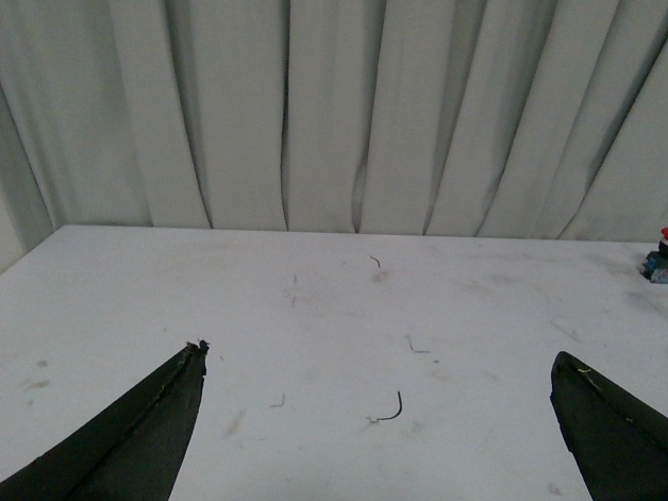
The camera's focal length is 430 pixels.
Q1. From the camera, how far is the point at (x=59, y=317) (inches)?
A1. 19.7 inches

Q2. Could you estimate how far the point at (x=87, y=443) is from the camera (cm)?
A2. 6.7 centimeters

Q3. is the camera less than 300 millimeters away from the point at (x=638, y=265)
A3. Nope

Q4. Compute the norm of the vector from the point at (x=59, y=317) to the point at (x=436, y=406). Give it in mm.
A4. 444 millimeters

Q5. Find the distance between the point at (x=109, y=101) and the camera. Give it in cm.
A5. 57.4 centimeters

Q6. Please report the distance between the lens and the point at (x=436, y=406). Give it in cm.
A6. 40.4 centimeters

